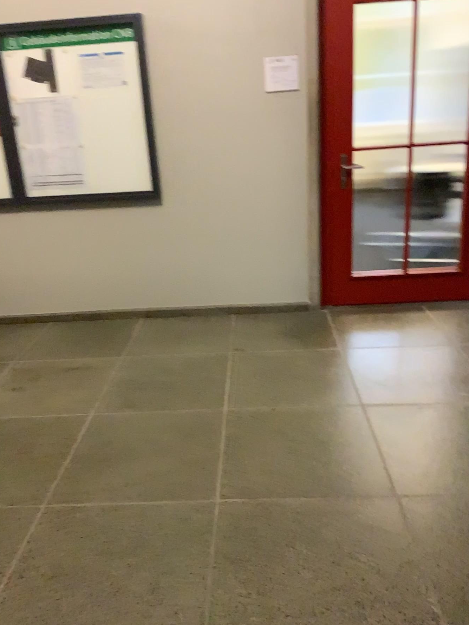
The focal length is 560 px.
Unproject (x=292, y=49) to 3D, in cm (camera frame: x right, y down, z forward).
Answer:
(37, -167, 354)

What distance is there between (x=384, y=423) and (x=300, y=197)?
184 cm

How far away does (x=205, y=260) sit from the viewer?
3.99m

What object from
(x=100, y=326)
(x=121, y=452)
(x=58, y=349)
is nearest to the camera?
(x=121, y=452)

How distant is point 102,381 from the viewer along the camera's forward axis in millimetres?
3143

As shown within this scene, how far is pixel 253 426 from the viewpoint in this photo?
2611 millimetres

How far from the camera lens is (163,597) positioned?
172 cm

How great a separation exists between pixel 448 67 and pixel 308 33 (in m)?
0.93

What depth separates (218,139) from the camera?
146 inches

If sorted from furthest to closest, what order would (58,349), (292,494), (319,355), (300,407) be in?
(58,349) → (319,355) → (300,407) → (292,494)

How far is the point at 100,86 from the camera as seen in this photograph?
11.8 ft

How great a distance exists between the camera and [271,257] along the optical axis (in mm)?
3983

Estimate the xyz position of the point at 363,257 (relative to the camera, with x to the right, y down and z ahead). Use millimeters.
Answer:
(926, -393, 4013)

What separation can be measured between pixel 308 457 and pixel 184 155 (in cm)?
227

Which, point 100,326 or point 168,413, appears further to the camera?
point 100,326

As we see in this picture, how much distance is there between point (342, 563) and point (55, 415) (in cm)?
163

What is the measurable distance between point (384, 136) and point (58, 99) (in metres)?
2.16

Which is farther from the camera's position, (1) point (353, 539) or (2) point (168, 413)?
(2) point (168, 413)

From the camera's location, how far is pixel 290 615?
1641 mm

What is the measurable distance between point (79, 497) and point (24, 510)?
207mm

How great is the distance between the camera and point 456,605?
1.64 metres

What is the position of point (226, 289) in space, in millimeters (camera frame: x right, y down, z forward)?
(-56, -168, 4064)

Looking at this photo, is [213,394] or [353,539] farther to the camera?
[213,394]
